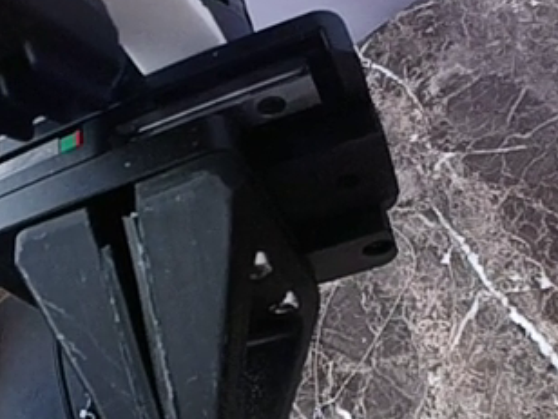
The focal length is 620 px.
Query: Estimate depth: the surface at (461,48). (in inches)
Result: 20 inches
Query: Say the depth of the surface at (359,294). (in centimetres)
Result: 41 centimetres
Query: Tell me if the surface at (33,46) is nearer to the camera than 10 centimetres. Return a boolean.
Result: True
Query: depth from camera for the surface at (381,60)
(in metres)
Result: 0.57 metres
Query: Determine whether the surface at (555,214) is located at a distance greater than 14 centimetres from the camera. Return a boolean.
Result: True
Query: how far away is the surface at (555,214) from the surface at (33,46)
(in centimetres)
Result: 34 centimetres
